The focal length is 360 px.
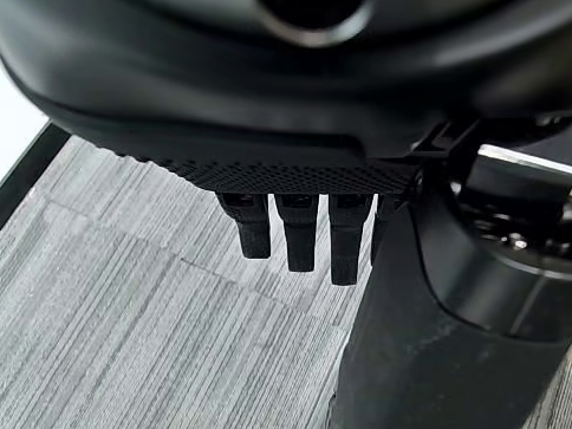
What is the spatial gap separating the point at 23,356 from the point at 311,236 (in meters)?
0.585

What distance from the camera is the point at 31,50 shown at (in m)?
0.056

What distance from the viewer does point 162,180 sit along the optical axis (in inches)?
25.09

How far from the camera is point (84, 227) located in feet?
2.019

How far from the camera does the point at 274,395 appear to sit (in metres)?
0.489

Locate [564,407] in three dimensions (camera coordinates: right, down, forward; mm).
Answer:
(366, 252, 402)

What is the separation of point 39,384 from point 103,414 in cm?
10.3

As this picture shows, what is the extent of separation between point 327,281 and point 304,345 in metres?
0.102

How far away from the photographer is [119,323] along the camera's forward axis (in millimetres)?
552

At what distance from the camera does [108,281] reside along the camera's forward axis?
1.895ft

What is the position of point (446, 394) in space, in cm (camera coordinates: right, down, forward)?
(2.8, 3.1, 5.6)

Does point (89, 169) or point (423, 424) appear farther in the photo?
point (89, 169)

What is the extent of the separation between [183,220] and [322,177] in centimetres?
55.9

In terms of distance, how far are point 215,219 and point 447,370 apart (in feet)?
1.857

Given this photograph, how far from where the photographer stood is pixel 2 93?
2.181 feet

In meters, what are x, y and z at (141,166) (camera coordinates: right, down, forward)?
(-0.238, -0.077, 0.651)

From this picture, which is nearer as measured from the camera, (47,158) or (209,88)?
(209,88)

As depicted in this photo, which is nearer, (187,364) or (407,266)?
(407,266)

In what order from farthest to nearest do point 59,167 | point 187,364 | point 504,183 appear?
point 59,167, point 187,364, point 504,183

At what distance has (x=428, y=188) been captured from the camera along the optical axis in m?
0.059

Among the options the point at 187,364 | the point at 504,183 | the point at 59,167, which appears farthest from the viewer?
the point at 59,167

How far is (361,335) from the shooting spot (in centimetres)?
7.1

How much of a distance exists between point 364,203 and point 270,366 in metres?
0.458
